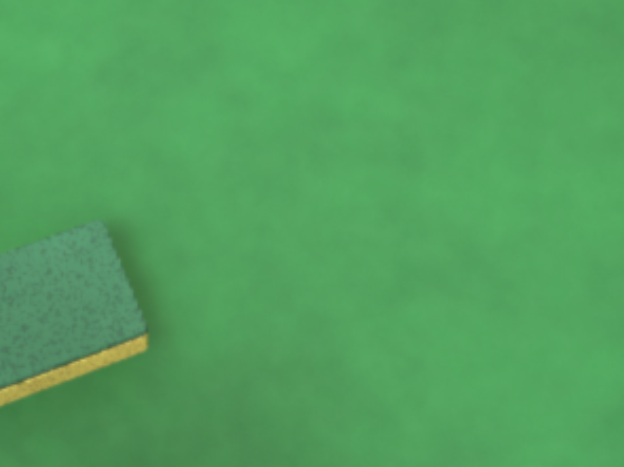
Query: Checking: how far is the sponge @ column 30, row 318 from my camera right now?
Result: I'd say 661 mm.
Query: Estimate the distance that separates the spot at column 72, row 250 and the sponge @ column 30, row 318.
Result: It comes to 41 mm.
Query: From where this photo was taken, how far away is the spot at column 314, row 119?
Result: 757 mm, roughly.
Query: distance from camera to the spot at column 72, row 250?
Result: That's 678 mm.
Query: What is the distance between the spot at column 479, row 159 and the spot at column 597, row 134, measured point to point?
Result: My estimate is 71 mm.
